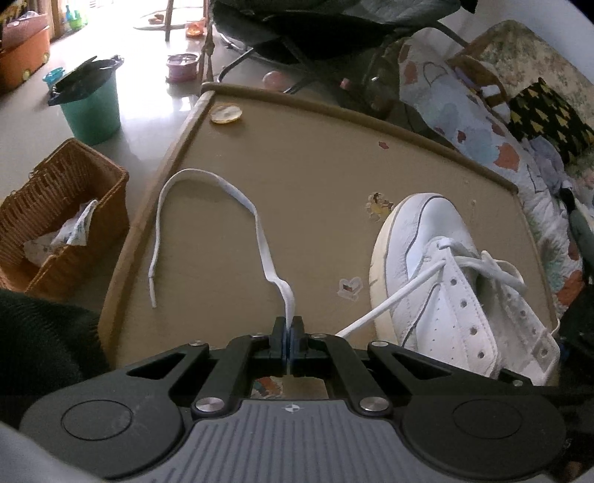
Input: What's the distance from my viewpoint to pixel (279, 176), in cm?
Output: 23.5
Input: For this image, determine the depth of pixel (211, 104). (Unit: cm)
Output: 26.3
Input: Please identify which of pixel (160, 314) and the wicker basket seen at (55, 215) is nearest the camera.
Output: pixel (160, 314)
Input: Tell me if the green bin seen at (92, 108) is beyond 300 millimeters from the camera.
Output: Yes
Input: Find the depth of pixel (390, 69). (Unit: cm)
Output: 101.9
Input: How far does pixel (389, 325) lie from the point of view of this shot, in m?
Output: 0.171
